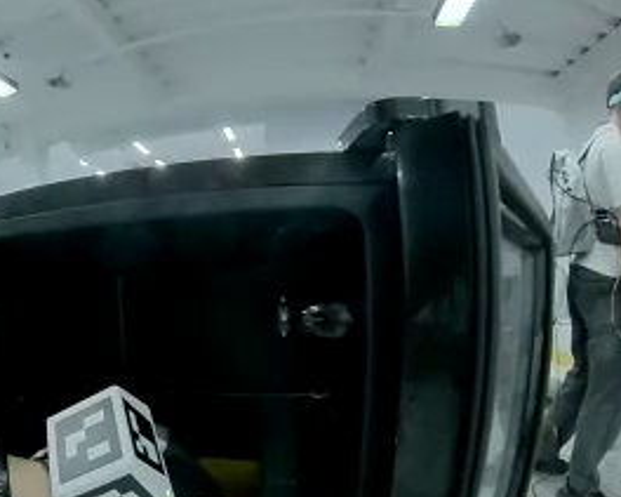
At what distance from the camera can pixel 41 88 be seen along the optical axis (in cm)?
263.7

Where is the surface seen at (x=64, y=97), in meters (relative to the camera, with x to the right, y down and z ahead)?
(-2.236, -1.597, 2.887)

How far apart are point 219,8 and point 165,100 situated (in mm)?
1210

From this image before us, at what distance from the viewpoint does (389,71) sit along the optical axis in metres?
3.345

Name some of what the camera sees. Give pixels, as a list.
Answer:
- standing person [612,297]
- dark wristband [1,491]

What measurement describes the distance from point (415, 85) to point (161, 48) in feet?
7.370

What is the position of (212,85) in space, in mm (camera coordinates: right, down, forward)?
(-859, -1592, 3312)

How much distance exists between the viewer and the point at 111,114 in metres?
3.219

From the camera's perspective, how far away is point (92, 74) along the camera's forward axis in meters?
2.705

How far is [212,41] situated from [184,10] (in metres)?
0.426

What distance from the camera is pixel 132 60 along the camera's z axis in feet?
8.417

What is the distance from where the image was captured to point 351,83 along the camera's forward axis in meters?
3.395

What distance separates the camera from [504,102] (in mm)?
3438

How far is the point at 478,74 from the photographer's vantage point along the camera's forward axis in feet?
10.998
